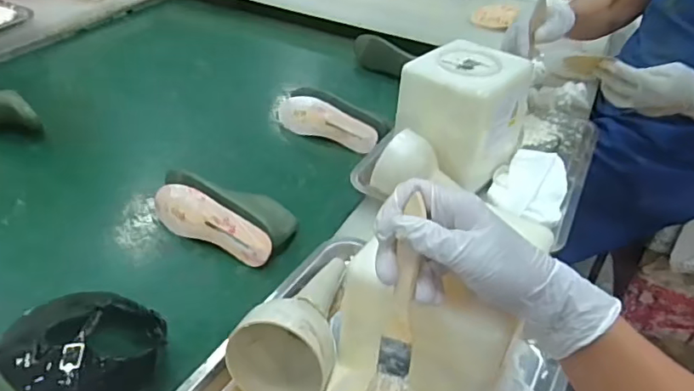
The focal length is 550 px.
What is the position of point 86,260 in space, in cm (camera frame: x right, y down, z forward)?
(-33.7, 8.4, 70.6)

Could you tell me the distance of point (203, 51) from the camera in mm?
1272

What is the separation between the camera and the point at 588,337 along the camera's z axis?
0.341m

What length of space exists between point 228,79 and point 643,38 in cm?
79.7

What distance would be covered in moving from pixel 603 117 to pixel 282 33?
76.0cm

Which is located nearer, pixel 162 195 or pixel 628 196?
pixel 162 195

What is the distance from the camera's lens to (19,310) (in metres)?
0.635

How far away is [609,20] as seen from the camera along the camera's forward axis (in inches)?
41.54

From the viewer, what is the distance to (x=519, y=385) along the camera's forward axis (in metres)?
0.466

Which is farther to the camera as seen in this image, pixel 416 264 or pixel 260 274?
pixel 260 274

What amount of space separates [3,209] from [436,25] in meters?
0.957

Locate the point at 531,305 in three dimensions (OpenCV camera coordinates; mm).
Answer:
(119, 71, 350)

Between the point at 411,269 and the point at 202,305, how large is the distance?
0.360 m

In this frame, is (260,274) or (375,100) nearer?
(260,274)

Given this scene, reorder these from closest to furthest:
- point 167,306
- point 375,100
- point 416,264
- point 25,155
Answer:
point 416,264
point 167,306
point 25,155
point 375,100

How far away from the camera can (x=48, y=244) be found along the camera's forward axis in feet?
2.366

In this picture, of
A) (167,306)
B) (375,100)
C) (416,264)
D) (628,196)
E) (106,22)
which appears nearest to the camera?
(416,264)

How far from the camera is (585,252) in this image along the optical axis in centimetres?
115.6

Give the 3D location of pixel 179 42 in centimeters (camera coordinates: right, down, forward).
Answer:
(-39.3, -36.1, 128.3)

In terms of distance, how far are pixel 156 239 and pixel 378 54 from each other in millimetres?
648

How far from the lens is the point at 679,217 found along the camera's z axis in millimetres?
1003

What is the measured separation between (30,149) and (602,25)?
3.485ft

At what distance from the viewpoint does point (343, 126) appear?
0.929 m
